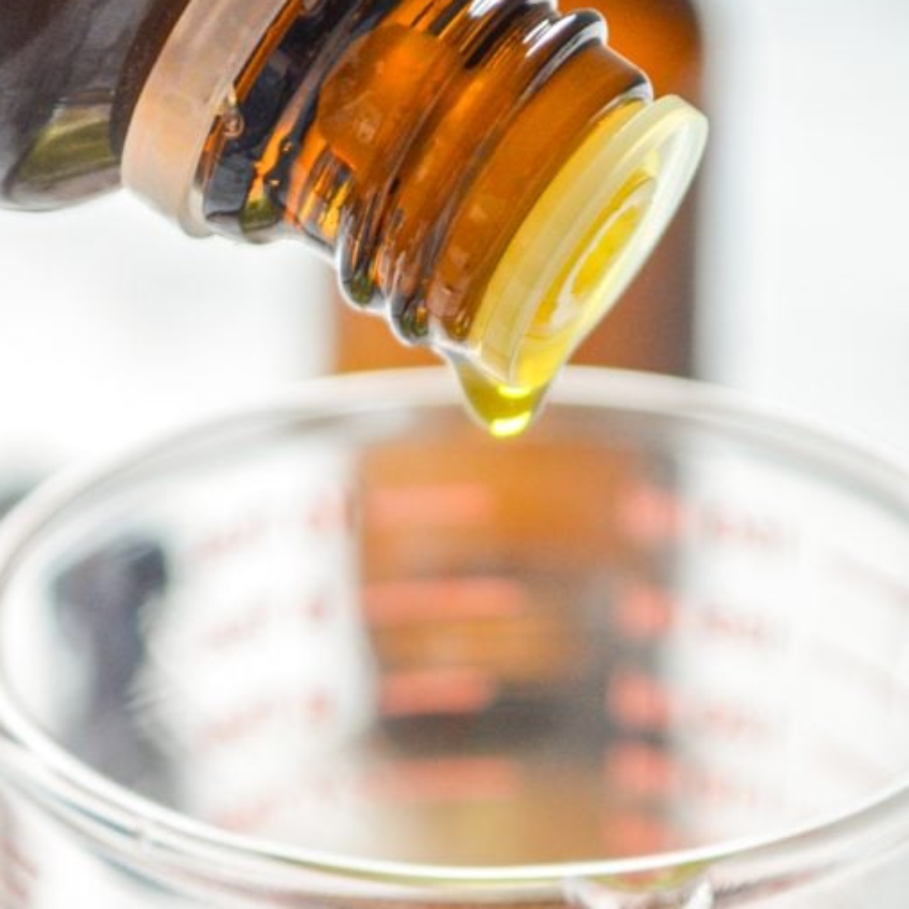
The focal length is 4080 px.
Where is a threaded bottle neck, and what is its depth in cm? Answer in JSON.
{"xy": [417, 118], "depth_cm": 21.3}
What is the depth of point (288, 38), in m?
0.216
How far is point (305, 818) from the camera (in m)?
0.287
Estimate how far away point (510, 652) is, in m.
0.290
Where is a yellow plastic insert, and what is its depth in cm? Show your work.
Pixel: (577, 256)
Endpoints: (476, 414), (679, 102)
Size in the image = √((679 − 476)² + (414 − 102)²) = 372 px
Real size ≈ 2.0 cm
Distance = focal length × real size ÷ size in the image = 4080 × 2.0 ÷ 372 = 21.9 cm
